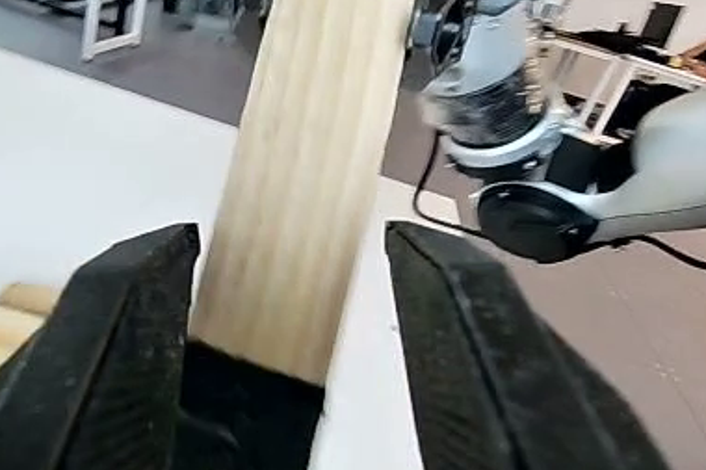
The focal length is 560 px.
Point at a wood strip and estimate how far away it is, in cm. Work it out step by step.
Pixel: (301, 184)
Edge pixels: (251, 88), (389, 123)
Span in pixels = √((389 - 251)² + (123 - 88)²) = 142 px
True span ≈ 3.0 cm
Depth = focal length · true span / span in pixels = 560 · 3.0 / 142 = 11.8 cm
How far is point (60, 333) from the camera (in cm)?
6.3
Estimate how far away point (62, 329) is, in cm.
6.4
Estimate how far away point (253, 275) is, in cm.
11.6
